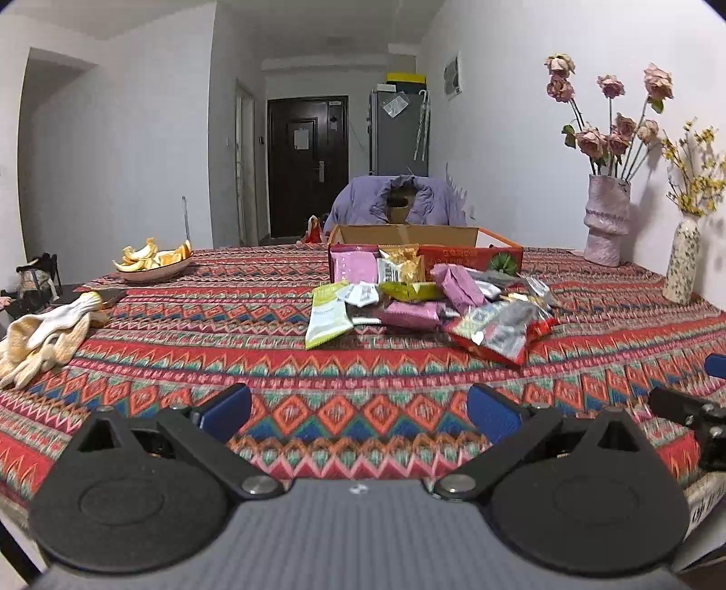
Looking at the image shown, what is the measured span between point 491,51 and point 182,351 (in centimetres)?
203.9

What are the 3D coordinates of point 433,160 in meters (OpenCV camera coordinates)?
(0.677, -1.316, 2.905)

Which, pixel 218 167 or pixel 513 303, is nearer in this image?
pixel 513 303

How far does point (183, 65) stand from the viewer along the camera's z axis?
7.005 feet

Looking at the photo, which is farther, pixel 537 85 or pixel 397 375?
pixel 537 85

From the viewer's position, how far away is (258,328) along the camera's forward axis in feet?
1.319

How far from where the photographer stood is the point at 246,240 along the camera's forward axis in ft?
13.344

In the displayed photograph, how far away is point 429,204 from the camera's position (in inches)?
54.84

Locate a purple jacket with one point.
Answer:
[354, 203]

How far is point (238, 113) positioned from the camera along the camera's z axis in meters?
3.278

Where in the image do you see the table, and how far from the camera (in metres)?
(226, 327), 0.400 metres

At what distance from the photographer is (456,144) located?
2.233m

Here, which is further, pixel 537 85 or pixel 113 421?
pixel 537 85

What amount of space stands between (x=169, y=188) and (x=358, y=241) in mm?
2629

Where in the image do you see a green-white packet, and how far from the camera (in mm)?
(327, 317), 381 mm

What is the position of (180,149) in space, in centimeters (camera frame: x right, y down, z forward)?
(-156.6, -132.9, 243.4)

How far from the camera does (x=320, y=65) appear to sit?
3.862m

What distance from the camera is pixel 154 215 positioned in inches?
103.26

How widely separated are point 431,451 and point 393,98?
3319 millimetres

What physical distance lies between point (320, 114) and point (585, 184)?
14.366 feet

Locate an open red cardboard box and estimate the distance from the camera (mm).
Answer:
(453,250), 522 mm
